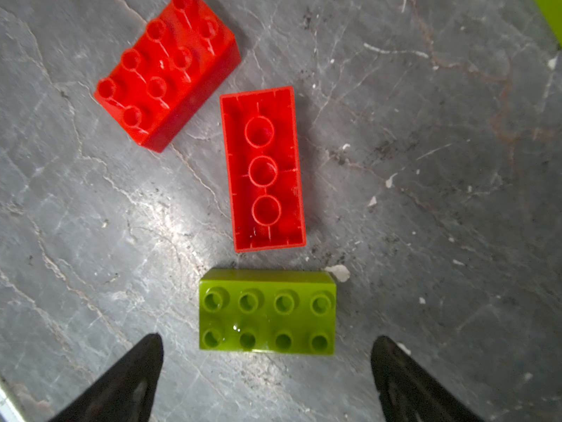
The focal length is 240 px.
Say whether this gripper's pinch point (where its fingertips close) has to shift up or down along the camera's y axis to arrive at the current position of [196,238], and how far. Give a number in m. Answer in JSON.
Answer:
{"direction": "up", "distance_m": 0.037}

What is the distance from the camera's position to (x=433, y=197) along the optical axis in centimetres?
12.6

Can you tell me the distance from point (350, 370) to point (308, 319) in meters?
0.048

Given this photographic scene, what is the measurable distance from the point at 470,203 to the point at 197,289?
149 mm

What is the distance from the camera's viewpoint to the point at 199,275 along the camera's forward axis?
12.6cm

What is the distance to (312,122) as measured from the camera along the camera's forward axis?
12.4 cm

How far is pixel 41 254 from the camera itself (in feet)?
0.412

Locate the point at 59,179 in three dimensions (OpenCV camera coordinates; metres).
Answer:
(-0.123, -0.016, 0.124)

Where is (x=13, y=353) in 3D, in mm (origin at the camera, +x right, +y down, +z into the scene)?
(-156, 77, 128)

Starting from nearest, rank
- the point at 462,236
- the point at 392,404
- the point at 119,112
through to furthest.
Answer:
the point at 392,404 < the point at 119,112 < the point at 462,236

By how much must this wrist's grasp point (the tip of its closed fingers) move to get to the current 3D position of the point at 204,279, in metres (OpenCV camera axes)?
(-0.030, -0.021, 0.015)

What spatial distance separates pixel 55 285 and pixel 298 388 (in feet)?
0.481

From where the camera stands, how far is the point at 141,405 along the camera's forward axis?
0.077 m

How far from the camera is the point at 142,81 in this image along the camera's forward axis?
10.3 cm

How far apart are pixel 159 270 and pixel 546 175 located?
0.205 metres

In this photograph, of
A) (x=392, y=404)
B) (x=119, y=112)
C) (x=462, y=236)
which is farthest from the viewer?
(x=462, y=236)

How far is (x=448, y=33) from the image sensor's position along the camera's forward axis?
122mm

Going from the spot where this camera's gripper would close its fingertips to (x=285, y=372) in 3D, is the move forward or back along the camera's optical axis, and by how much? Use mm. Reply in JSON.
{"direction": "forward", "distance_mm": 35}

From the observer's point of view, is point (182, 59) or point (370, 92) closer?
point (182, 59)

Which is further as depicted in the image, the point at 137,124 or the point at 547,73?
the point at 547,73

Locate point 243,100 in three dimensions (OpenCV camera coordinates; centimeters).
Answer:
(-1.7, -4.5, 10.1)

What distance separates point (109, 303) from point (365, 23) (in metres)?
0.195

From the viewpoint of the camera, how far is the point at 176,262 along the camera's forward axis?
0.413 ft

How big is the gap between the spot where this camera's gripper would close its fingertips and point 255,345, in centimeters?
1.4

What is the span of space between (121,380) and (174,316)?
0.208 feet

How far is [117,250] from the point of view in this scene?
0.126 meters

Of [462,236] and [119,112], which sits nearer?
[119,112]
